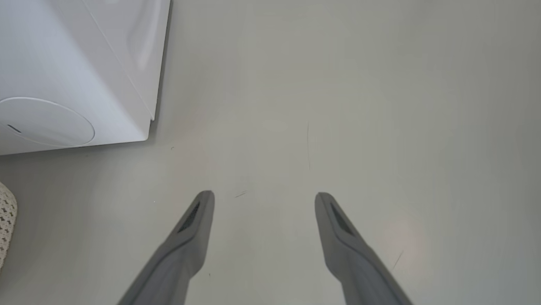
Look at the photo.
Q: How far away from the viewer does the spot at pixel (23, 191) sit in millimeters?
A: 338 millimeters.
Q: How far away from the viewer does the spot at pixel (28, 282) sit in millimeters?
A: 285 millimeters.
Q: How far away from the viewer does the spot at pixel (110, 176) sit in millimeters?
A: 350 millimeters.
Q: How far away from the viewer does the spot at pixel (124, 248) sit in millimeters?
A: 304 millimeters.
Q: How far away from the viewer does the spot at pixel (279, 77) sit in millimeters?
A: 431 millimeters.
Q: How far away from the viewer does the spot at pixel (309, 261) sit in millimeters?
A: 296 millimeters.
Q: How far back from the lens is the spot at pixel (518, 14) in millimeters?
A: 496 millimeters.
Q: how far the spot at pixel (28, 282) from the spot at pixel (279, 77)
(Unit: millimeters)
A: 451 millimeters.
